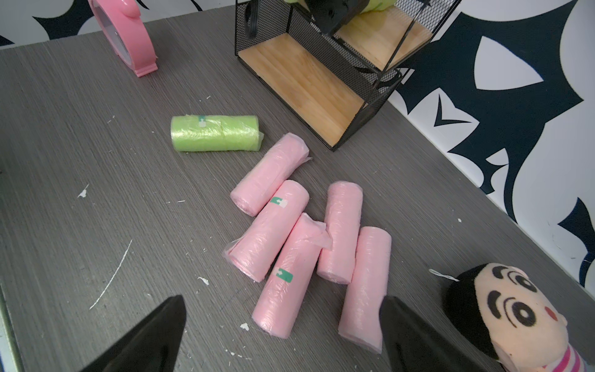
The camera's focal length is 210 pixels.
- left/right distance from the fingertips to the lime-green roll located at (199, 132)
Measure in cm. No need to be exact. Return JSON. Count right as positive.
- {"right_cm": -13}
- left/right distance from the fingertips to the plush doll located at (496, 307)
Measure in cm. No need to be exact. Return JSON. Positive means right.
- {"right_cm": 25}
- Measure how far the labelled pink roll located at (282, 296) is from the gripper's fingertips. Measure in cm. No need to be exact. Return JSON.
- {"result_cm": 16}
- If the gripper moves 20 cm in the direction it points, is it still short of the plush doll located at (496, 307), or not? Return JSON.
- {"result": false}
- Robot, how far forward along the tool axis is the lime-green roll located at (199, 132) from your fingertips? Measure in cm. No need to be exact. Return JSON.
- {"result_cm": 25}
